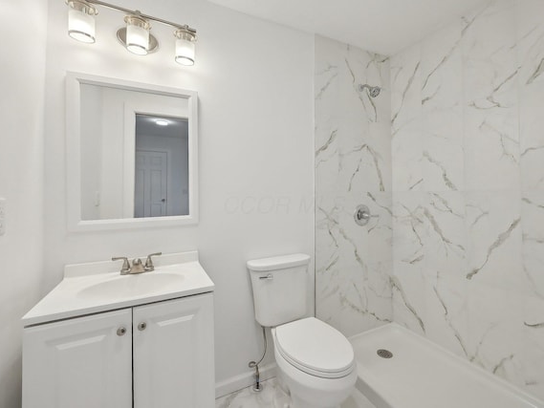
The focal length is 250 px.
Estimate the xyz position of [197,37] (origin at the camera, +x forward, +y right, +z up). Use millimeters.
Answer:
(1509, -435, 981)

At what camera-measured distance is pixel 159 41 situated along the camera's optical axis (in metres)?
1.42

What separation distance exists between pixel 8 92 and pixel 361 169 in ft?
6.44

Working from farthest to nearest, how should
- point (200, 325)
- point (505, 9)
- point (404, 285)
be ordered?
point (404, 285)
point (505, 9)
point (200, 325)

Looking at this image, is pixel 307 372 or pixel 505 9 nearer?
pixel 307 372

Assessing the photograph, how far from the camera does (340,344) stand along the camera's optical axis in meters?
1.28

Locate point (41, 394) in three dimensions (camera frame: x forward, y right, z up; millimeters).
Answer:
(878, -764, -634)

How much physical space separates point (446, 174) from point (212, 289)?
169 cm

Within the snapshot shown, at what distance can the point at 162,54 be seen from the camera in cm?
143

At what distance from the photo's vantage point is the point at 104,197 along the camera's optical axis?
1.35 meters

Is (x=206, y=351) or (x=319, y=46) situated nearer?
(x=206, y=351)

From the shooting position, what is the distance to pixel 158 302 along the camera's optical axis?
3.40 feet

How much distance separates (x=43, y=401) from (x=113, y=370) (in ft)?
0.65

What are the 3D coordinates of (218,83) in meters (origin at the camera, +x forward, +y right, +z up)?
(1.55, -0.32, 0.73)

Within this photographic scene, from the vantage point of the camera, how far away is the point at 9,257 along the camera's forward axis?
3.19ft

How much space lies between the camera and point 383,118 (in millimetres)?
2082

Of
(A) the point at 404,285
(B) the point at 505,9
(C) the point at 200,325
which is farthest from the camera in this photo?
(A) the point at 404,285

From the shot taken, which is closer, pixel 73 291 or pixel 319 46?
pixel 73 291

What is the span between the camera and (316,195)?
183 centimetres

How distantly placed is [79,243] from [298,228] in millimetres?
1245

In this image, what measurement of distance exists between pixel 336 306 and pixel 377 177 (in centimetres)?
108

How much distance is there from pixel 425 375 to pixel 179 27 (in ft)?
8.33

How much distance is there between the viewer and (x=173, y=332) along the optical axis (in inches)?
41.2
